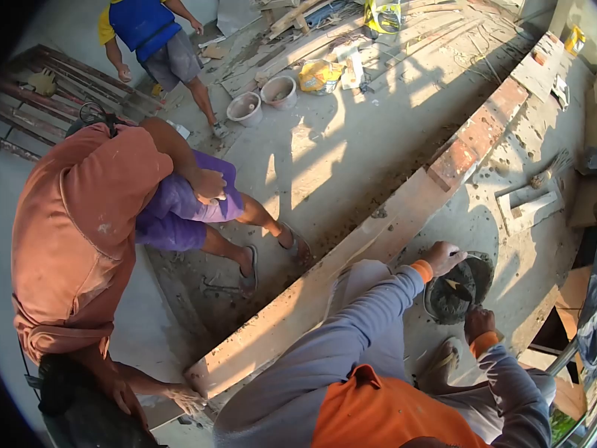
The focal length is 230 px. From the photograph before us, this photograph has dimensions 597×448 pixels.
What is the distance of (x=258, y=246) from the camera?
1.20 meters

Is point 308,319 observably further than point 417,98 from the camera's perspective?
No

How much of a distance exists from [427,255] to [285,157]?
105.0cm

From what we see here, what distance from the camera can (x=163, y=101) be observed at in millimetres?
2032

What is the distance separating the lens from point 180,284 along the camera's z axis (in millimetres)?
1274

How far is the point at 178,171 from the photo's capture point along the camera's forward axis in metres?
0.53

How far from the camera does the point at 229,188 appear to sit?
0.78 meters

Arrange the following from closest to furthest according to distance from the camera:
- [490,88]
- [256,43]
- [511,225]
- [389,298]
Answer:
[389,298] < [511,225] < [490,88] < [256,43]

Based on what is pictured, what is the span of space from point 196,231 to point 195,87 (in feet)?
3.39

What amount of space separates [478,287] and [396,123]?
104.6cm

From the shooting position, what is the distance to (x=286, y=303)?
0.69 meters

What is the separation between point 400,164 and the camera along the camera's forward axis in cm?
113.4

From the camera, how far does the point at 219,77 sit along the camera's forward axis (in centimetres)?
177.5

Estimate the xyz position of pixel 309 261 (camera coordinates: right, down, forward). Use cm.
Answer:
(5.1, 17.9, 109.8)

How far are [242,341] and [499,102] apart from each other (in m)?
1.47

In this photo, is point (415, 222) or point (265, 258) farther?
point (265, 258)

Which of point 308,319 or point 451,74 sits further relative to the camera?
point 451,74

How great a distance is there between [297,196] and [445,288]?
87.3 cm

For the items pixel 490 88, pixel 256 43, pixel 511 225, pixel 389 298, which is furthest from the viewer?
pixel 256 43

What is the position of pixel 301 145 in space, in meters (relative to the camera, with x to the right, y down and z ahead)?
(0.011, -0.468, 1.318)

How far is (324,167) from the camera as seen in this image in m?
1.24

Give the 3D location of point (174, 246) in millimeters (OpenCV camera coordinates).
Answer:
(-447, 80, 734)

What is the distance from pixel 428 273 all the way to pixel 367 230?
0.885 feet
